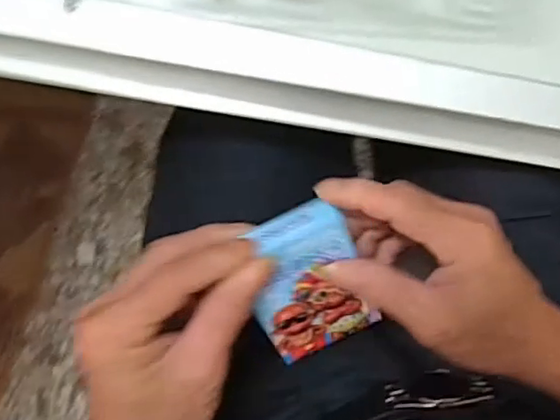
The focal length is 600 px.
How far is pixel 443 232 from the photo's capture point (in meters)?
0.30

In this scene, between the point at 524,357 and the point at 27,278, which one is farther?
the point at 27,278

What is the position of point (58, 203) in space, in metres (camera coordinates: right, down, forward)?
(-0.345, -0.011, 0.978)

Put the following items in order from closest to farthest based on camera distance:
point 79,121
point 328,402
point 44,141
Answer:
1. point 328,402
2. point 44,141
3. point 79,121

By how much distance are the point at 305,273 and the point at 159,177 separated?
0.21m

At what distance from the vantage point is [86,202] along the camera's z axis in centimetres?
100.8

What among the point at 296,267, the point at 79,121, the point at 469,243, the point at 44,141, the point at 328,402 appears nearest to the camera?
the point at 469,243

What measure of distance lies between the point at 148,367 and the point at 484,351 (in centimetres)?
17.0

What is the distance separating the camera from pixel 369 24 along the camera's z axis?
321 millimetres

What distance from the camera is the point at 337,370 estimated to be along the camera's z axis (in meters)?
0.41

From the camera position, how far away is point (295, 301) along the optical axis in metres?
0.35

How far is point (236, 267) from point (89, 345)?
78 mm

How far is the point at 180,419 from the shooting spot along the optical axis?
1.006 feet

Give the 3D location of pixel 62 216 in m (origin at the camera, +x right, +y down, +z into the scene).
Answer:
(-0.344, 0.008, 0.992)

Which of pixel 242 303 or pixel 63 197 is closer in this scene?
pixel 242 303

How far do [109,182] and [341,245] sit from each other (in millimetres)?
756

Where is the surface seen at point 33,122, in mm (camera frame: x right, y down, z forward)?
(-323, -117, 817)

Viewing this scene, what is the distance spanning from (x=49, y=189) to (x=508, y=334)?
2.565 feet

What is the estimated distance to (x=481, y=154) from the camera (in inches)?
15.18

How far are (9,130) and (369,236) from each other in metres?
0.55

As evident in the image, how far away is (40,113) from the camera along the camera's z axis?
826mm

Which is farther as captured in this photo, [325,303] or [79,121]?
[79,121]

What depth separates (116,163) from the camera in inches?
40.03
